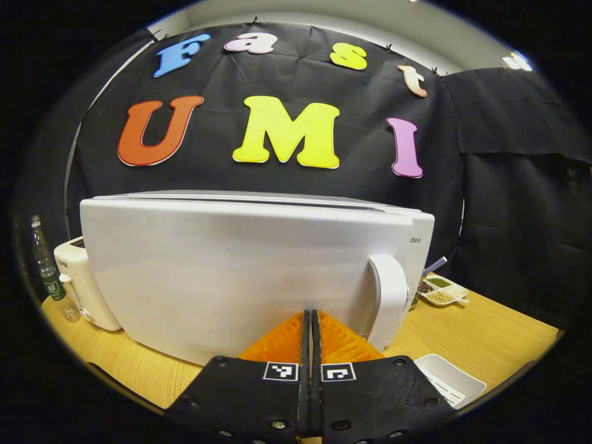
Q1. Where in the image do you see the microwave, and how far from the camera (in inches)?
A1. column 244, row 271, 4.8 inches

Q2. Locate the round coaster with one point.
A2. not in the image

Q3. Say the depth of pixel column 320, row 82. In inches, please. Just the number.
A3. 22.4

